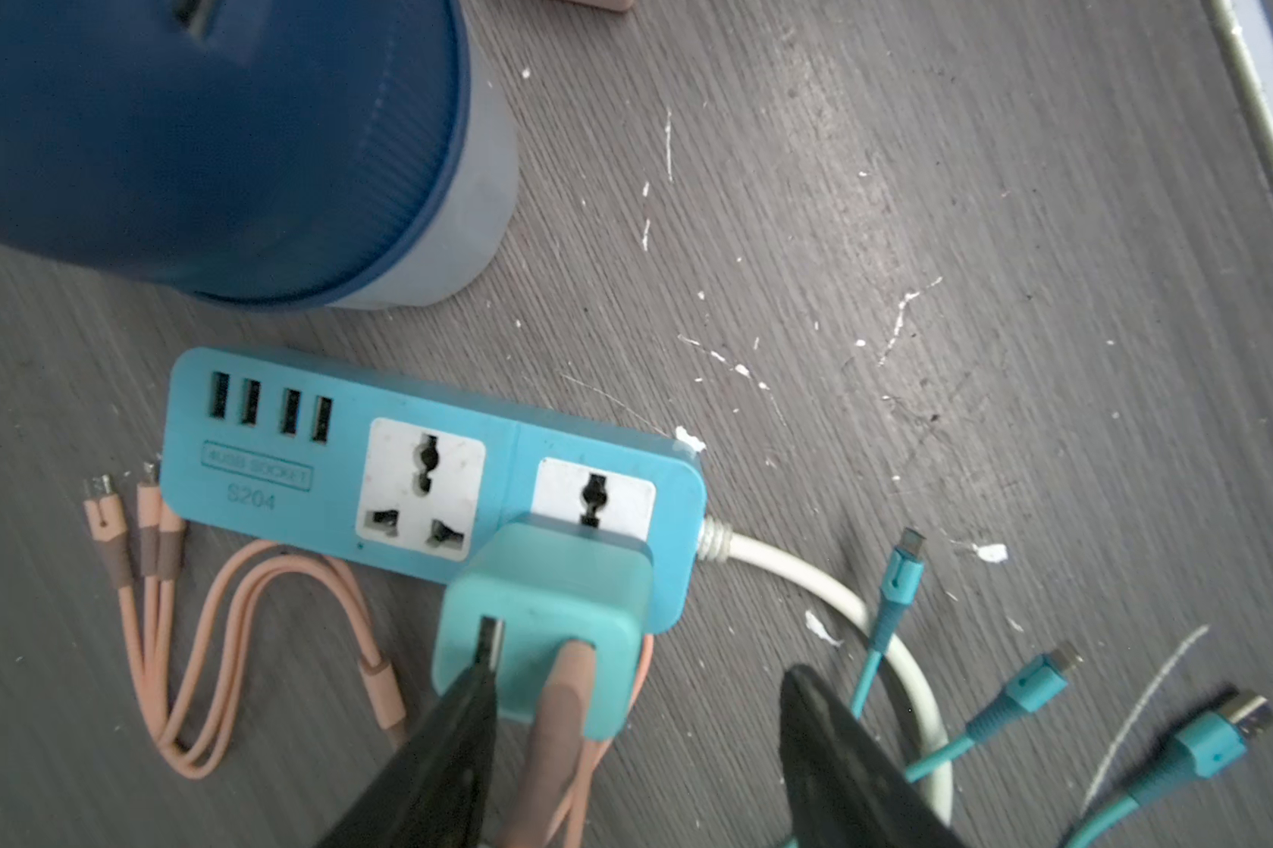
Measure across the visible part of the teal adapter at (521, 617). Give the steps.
Real size ~ 3.7 cm
Opposite edges: (444, 600), (640, 645)
Apparent size = sqrt((640 - 444)**2 + (645 - 600)**2) = 201 px
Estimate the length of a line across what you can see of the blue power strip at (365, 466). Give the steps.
Real size ~ 15.3 cm
Opposite edges: (166, 420), (696, 544)
Apparent size = sqrt((696 - 166)**2 + (544 - 420)**2) = 544 px
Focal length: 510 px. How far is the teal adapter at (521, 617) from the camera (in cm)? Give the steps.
Distance from the camera = focal length * real size / apparent size = 510 * 3.7 / 201 = 9.4 cm
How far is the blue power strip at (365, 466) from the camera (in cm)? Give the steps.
Distance from the camera = focal length * real size / apparent size = 510 * 15.3 / 544 = 14.3 cm
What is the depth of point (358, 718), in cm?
18.3
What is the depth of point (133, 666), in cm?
18.0
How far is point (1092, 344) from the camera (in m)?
0.157
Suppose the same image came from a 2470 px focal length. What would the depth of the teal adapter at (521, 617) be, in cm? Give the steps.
Distance from the camera = focal length * real size / apparent size = 2470 * 3.7 / 201 = 45.5 cm
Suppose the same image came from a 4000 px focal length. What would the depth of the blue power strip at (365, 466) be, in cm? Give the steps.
Distance from the camera = focal length * real size / apparent size = 4000 * 15.3 / 544 = 112.5 cm
